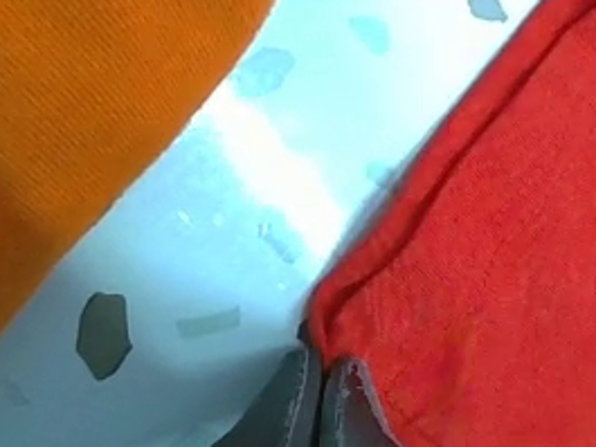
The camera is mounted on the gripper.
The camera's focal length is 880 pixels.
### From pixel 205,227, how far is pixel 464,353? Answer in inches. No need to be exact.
2 inches

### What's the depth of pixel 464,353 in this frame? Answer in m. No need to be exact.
0.16 metres

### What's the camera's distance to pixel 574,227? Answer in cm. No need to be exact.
17 centimetres

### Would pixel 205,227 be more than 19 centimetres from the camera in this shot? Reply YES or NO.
NO

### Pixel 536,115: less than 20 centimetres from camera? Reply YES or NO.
YES

